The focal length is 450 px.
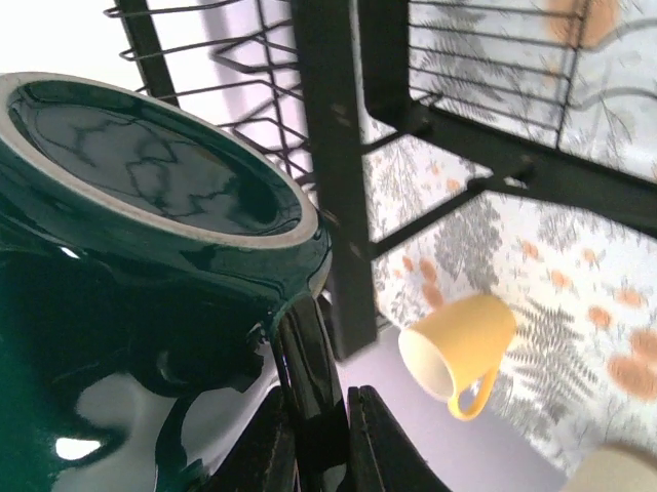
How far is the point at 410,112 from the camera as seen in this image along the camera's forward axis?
1.273 feet

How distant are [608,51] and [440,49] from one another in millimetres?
139

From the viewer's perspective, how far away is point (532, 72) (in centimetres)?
32.8

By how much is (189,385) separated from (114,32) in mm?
382

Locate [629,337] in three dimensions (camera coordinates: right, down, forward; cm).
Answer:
(24.1, 7.4, 36.1)

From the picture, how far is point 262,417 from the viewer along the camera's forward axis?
7.3cm

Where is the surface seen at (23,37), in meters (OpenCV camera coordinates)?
(-0.237, -0.162, 0.333)

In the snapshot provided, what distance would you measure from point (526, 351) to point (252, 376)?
451 millimetres

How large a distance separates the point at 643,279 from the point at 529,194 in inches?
5.23

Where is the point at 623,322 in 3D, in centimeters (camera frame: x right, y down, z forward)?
(23.5, 6.1, 35.9)

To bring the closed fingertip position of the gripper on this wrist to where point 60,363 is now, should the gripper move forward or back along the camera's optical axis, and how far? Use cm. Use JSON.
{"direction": "back", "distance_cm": 2.3}

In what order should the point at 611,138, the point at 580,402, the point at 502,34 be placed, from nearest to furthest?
the point at 611,138, the point at 502,34, the point at 580,402

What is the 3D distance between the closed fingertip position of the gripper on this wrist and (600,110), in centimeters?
30.2

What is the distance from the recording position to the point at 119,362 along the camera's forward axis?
7.5cm

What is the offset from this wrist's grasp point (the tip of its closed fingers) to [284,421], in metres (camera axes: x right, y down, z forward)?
(-0.006, -0.005, -0.022)

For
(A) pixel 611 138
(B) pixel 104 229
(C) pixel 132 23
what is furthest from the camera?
(A) pixel 611 138

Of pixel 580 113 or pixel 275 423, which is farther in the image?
pixel 580 113

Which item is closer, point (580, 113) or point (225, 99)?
point (580, 113)

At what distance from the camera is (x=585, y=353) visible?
405 millimetres

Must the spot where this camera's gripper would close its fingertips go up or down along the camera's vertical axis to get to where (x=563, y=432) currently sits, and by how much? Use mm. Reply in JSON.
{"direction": "down", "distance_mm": 165}

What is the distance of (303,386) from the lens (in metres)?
0.080

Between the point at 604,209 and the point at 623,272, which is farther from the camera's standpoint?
the point at 623,272

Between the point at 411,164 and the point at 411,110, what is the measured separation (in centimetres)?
10.9

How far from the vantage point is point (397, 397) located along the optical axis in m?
0.670

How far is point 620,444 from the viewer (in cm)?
41.7

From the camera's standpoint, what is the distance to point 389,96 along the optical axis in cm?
39.7
